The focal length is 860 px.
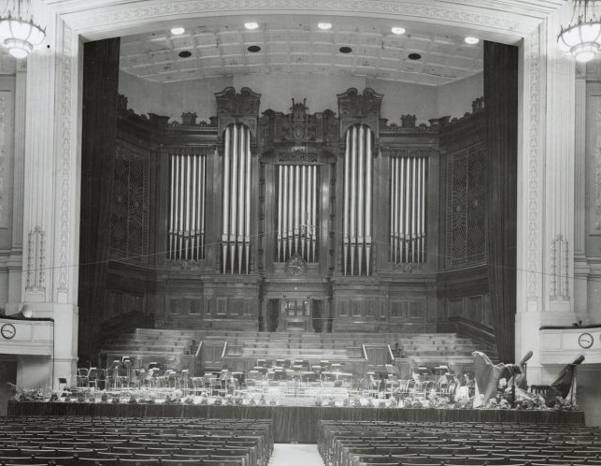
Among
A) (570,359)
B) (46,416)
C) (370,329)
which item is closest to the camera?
(46,416)

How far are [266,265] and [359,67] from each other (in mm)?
6227

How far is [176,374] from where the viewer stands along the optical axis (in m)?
17.6

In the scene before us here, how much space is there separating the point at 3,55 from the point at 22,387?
7.14 metres

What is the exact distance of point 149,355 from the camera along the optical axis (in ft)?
65.6

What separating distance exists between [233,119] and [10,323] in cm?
946

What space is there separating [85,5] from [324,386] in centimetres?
961

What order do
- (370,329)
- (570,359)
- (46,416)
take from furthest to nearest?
(370,329), (570,359), (46,416)

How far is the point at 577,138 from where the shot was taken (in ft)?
60.4

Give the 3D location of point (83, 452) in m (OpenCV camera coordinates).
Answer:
(-1.66, 1.68, 6.55)

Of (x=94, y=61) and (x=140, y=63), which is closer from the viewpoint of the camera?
(x=94, y=61)

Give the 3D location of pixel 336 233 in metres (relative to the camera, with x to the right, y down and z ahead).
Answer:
(1.00, 0.01, 24.15)

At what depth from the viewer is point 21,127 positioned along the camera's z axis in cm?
1822

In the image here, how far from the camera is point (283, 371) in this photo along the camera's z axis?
1714cm

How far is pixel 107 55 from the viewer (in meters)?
19.6

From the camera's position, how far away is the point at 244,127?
2403 centimetres

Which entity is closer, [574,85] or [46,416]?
[46,416]

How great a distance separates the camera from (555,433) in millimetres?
10769

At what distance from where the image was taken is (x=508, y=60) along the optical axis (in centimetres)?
1964

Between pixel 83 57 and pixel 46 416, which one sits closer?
pixel 46 416

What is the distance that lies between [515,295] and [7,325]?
35.1 ft

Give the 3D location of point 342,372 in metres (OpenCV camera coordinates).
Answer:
(0.88, 2.93, 18.05)

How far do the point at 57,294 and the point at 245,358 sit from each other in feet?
15.8
